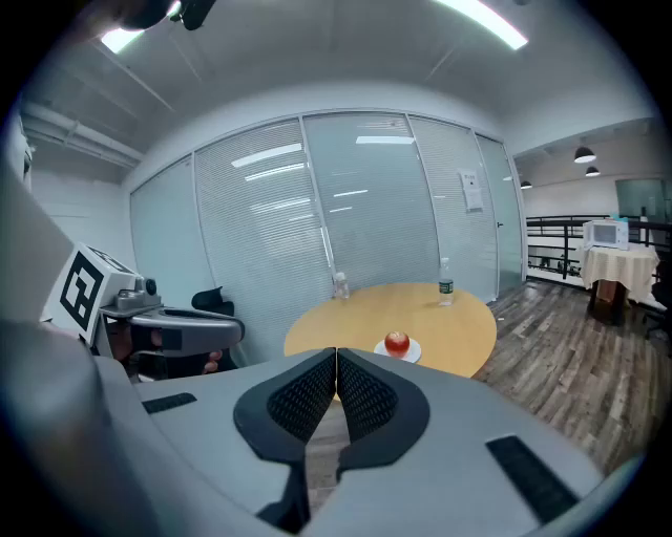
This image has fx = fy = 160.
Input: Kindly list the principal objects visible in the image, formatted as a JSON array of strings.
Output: ["round wooden table", "red apple", "white plate", "bottles", "glass panels with blinds", "microwave", "cloth-covered table", "pendant lamps", "black railing", "gripper jaws", "hand-held device with a black-and-white marker"]
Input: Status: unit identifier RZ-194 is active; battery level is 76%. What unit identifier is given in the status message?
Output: The unit identifier given is RZ-194.
Input: From the camera's point of view, which is nearer: the apple at (397, 341) or the surface at (213, 366)? Reply in plain English.
Output: The surface at (213, 366) is nearer the lens.
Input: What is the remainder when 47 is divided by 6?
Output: The remainder when 47 is divided by 6 is 5.
Input: Please compare the surface at (320, 243) and the surface at (393, 352) and say which is nearer to the camera. Reply in plain English.
Output: Closer: the surface at (393, 352)
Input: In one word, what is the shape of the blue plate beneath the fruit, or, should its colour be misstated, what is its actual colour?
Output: White
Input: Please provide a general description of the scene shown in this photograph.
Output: The photograph shows an indoor space with a round wooden table, on which there are a red apple on a white plate and two bottles. Behind the table stands a wall of glass panels with blinds, and to the right a white microwave rests on a cloth-covered table above a wood-look floor. Dark gripper jaws are visible in the foreground, and another hand-held device with a black-and-white marker appears on the left.
Input: need distance the apple at (397, 341) to the surface at (400, 198)
Reply in plain English.
Output: That's roughly 1.268 metres.
